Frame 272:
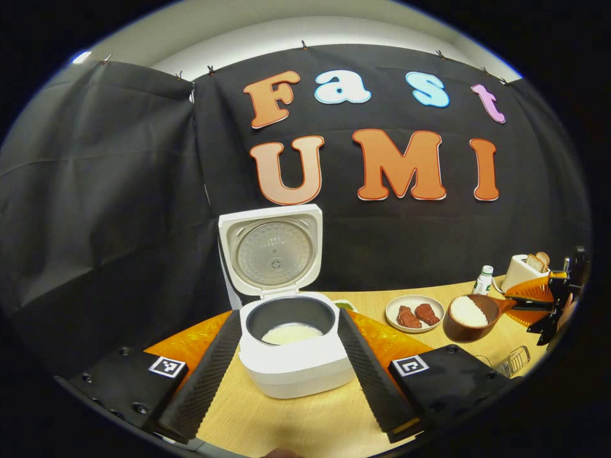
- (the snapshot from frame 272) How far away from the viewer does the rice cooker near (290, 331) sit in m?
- about 0.490 metres
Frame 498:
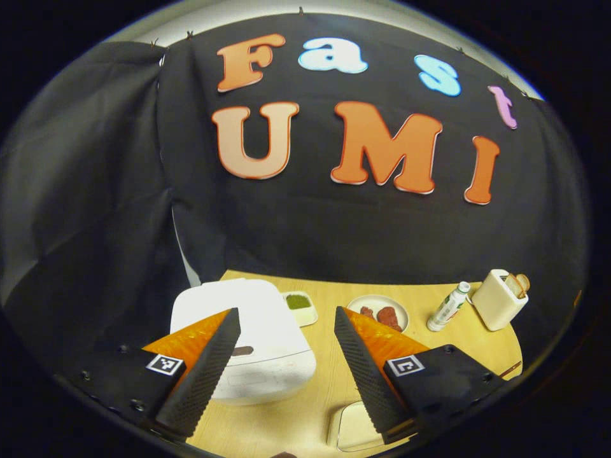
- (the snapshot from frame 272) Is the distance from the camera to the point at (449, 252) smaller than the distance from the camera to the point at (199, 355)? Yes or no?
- no
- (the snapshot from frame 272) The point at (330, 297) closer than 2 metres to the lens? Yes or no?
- yes
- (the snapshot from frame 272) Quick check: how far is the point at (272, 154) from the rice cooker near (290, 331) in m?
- about 0.781 metres
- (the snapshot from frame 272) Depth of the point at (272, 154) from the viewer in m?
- about 0.832 metres
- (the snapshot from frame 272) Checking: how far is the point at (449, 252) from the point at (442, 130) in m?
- about 0.544 metres
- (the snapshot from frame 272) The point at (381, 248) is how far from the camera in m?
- about 0.765 metres
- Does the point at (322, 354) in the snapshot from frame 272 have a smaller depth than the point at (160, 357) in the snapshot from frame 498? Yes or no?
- no
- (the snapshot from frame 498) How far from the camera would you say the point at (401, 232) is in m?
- about 0.646 metres
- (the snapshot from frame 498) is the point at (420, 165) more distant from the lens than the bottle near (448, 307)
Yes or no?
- yes
